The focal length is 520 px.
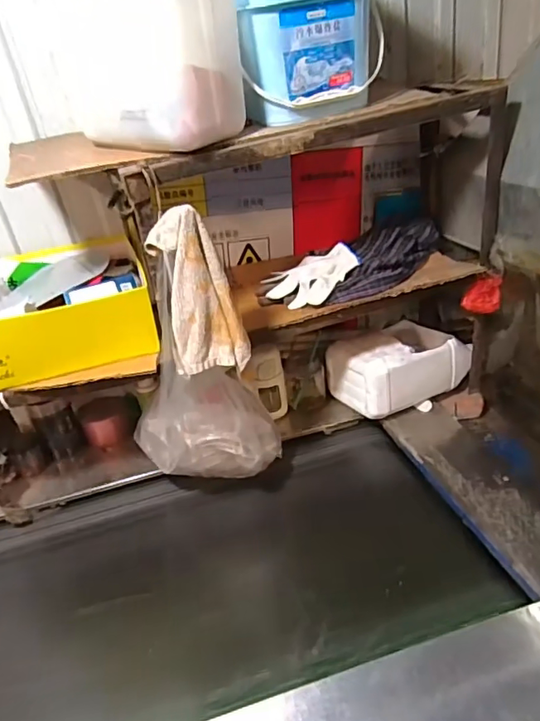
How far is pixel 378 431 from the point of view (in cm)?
104.2

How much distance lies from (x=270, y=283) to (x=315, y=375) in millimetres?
235

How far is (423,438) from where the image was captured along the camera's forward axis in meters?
1.026

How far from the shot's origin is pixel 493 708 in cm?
57.1

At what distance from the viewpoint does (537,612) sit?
25.98 inches

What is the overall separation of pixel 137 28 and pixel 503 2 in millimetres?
703

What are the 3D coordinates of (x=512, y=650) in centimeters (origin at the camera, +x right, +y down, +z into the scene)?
(28.7, 34.4, 62.0)

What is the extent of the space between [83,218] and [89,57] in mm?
265

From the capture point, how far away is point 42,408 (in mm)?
1050

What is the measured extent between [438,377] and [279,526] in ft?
1.500

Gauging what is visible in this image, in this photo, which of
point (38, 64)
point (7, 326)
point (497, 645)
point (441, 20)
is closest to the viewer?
point (497, 645)

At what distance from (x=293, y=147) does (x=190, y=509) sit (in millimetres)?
618

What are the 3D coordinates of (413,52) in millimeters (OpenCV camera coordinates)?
(277, -592, 1009)

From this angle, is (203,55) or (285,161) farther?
(285,161)

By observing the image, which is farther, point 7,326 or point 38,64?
point 38,64

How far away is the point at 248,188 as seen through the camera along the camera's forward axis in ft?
3.356

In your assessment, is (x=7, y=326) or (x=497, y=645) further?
(x=7, y=326)

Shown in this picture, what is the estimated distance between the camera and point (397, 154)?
108.2 cm

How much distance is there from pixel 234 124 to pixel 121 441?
0.657 meters

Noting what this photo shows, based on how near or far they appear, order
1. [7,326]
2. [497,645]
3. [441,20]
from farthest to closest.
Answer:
[441,20]
[7,326]
[497,645]

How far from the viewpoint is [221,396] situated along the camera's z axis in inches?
33.83

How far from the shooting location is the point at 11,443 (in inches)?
39.95

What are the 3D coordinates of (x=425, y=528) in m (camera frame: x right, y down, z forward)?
(0.244, 0.264, 0.824)
